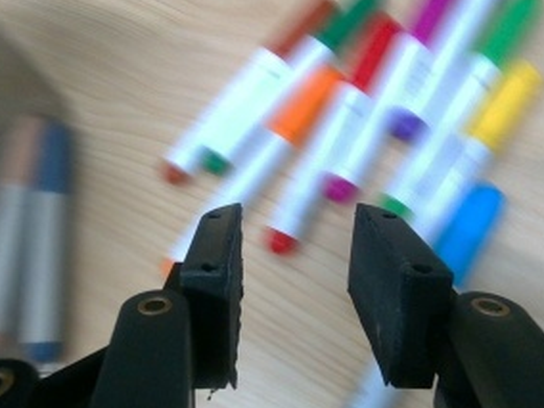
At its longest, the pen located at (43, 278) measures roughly 14 centimeters.
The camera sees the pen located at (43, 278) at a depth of 22 centimeters.
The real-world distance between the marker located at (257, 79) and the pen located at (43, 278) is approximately 15 centimeters.
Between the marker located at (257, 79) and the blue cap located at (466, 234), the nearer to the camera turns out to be the blue cap.
